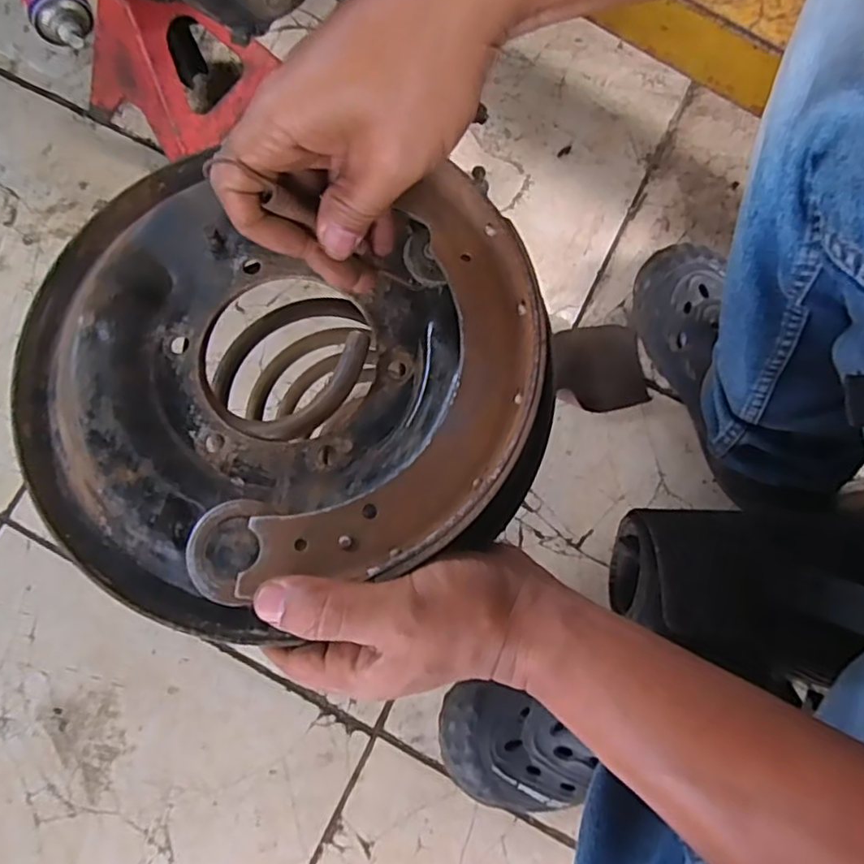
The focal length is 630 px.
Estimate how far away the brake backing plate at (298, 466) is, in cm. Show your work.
Edge pixels: (12, 400), (554, 400)
Real size ≈ 26.6 cm
Apparent size = 554 − 12 = 542 px
Depth = focal length × real size / apparent size = 630 × 26.6 / 542 = 30.9 cm
